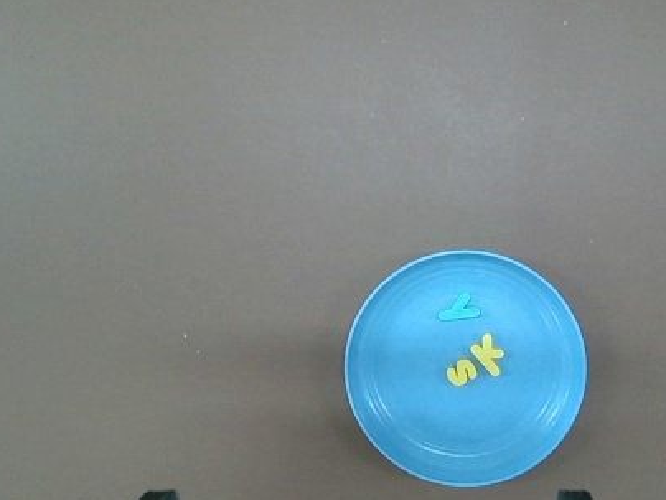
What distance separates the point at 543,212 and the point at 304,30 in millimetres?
249

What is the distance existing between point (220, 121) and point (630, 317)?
0.383m

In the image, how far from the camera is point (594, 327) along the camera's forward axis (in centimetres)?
51.5

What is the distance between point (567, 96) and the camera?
0.507 meters

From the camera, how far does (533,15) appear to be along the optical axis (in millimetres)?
508

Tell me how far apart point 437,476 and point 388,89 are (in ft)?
1.064

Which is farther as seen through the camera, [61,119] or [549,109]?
[61,119]

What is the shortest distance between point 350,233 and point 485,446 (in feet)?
0.704

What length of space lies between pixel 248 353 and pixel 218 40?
0.266 meters

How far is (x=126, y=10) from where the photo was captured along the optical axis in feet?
1.841

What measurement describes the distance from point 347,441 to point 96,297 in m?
0.251

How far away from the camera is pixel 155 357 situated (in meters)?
0.577

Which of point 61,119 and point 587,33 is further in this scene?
point 61,119

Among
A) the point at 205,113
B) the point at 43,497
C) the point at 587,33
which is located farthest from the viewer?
the point at 43,497

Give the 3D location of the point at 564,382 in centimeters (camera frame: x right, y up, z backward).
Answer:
(19.2, -11.0, -50.9)

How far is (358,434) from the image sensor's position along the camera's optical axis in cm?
55.3

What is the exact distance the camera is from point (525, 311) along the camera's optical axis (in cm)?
51.7

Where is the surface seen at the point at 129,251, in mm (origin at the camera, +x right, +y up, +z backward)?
(-174, -2, -575)

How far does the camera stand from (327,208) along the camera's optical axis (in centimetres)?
54.5

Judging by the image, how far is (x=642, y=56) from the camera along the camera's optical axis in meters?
0.496

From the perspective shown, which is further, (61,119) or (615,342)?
(61,119)

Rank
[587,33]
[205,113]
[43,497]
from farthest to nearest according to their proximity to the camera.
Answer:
[43,497]
[205,113]
[587,33]

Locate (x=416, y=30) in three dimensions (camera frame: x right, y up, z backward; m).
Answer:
(0.069, 0.180, -0.524)
